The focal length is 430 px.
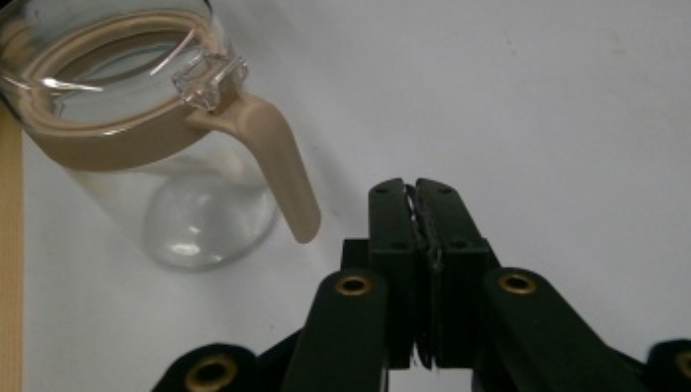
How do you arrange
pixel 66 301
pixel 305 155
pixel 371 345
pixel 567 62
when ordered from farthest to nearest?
pixel 567 62, pixel 305 155, pixel 66 301, pixel 371 345

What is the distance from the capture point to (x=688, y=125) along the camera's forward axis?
0.234m

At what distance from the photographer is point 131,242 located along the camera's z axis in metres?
0.226

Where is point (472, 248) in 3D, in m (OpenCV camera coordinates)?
(0.022, 0.009, 0.073)

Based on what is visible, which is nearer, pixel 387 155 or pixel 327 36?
pixel 387 155

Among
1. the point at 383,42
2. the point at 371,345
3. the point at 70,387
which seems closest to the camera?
the point at 371,345

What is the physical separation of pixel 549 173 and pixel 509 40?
0.411 feet

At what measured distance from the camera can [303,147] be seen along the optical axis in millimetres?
256

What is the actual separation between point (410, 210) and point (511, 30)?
270 mm

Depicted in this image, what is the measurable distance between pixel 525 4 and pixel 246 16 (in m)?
0.225

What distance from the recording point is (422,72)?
0.941 feet

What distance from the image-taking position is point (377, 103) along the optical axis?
272mm

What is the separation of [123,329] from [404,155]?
0.162m

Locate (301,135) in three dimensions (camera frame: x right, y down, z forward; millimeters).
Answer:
(-26, -37, 262)

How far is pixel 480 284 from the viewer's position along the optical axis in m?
0.072

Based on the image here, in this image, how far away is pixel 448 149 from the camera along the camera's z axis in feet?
0.796

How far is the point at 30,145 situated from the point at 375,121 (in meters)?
0.220

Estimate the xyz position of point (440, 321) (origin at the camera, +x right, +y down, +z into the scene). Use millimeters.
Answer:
(16, 21, 73)

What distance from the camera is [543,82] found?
26.9cm

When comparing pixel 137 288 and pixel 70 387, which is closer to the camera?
pixel 70 387

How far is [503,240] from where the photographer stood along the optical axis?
0.204m

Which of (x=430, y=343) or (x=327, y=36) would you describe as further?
(x=327, y=36)

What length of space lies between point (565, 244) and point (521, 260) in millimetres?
24
